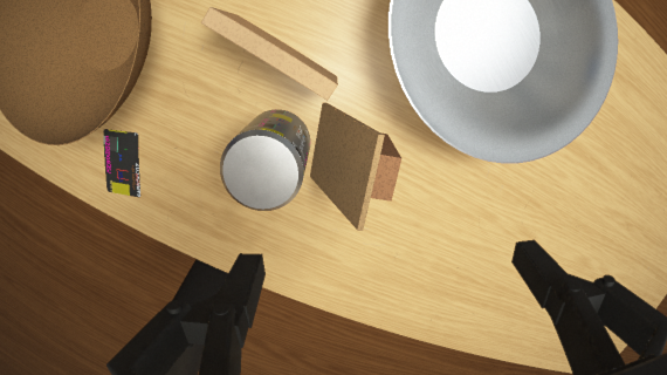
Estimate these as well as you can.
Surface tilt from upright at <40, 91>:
31 deg
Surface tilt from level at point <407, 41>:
46 deg
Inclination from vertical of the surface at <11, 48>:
24 deg
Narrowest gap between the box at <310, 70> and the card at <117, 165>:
172 millimetres
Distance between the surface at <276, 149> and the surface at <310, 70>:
71 millimetres
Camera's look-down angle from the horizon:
68 deg
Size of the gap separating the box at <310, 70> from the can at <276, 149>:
43 millimetres
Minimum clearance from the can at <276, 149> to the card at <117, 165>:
140 millimetres
